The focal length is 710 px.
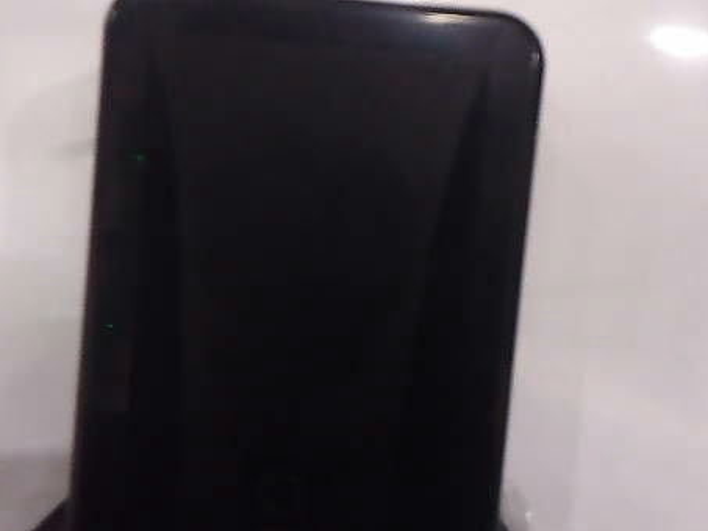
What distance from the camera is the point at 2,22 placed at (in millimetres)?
98

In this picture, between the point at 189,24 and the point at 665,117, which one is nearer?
the point at 189,24

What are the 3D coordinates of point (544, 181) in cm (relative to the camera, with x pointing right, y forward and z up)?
(2.8, 10.6, 1.2)

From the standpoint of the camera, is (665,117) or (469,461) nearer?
(469,461)

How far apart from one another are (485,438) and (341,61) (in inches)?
1.88

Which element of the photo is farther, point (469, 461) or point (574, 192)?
point (574, 192)

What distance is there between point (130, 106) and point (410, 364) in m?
0.044

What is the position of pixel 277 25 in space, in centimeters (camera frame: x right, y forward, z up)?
(-0.9, 8.1, 2.8)

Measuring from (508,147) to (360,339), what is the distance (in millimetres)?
29

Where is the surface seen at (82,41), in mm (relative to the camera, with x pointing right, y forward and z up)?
(-38, 99, 32)

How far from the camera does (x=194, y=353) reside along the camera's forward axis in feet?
0.272

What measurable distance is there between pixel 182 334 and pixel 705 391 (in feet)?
0.266

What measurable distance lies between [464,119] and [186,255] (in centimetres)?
3.6

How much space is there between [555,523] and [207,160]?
0.079 meters

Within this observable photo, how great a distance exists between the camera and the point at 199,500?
0.083 m

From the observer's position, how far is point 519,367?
110 mm

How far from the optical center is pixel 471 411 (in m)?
0.086

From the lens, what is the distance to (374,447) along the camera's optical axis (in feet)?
0.279

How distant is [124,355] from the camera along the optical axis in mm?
82

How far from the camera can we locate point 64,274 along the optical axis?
0.104 meters

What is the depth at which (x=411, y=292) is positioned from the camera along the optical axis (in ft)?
0.276
